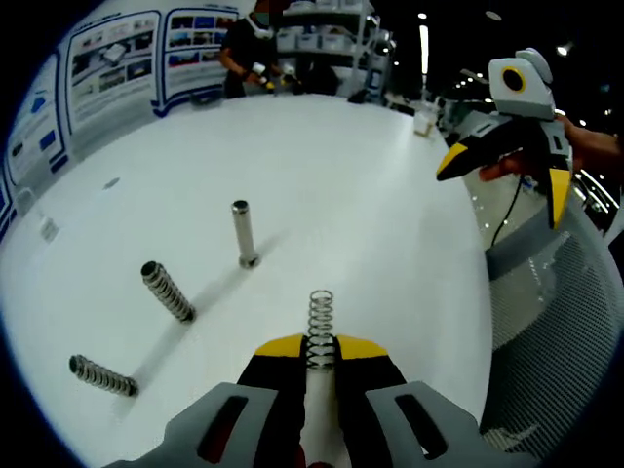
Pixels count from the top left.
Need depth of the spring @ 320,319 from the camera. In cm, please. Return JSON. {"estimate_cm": 13.6}
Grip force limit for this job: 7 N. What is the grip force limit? 7 N
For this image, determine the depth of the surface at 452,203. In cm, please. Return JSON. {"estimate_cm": 28.9}
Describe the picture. A gripper with yellow-tipped fingers holds a coil spring over a white table with metal pins and springs on it, while a second gripper is held at the right and a person stands in the background.
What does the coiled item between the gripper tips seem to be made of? Shiny metal wire
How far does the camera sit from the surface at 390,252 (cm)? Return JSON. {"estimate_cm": 19.1}
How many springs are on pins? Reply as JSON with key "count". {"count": 2}
